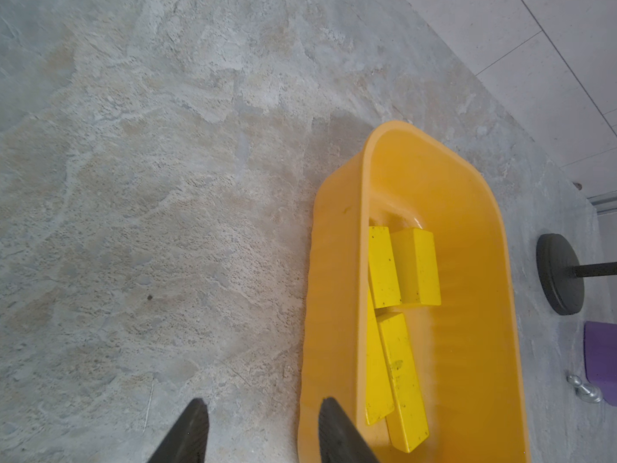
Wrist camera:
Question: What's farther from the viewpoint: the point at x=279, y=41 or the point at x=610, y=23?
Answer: The point at x=610, y=23.

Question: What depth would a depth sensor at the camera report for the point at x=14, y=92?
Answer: Around 0.126 m.

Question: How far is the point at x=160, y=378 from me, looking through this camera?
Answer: Around 0.139 m.

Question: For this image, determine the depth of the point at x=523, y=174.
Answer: Around 0.505 m.

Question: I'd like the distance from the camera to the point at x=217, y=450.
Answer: Around 0.148 m.

